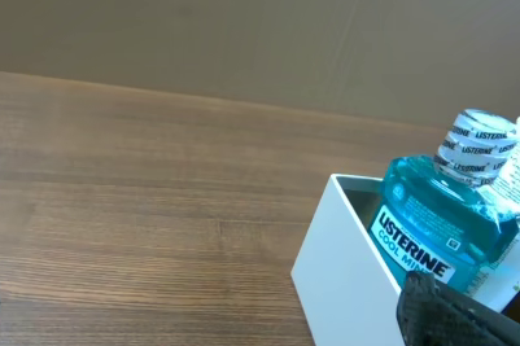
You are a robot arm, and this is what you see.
the bottle at column 441, row 231 along-axis offset from the fingertips - 4.8 in
lateral gap from the gripper to the bottle at column 441, row 231 - Right: 5.5 in
